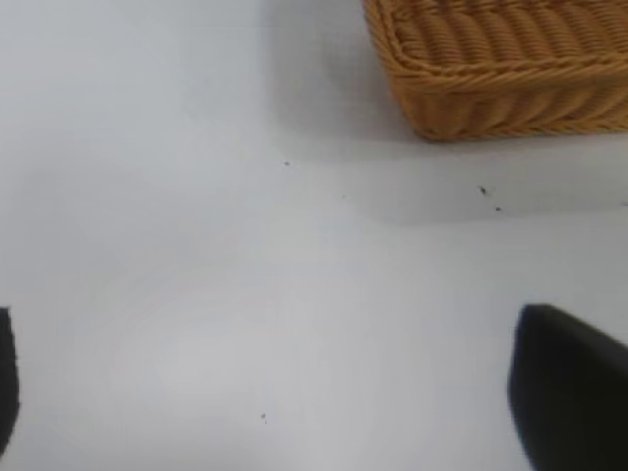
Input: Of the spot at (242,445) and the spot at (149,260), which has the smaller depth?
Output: spot at (242,445)
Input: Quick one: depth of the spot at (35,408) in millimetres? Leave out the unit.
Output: 342
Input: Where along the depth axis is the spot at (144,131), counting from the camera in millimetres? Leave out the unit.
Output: 449
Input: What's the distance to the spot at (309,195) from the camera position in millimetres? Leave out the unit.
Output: 422
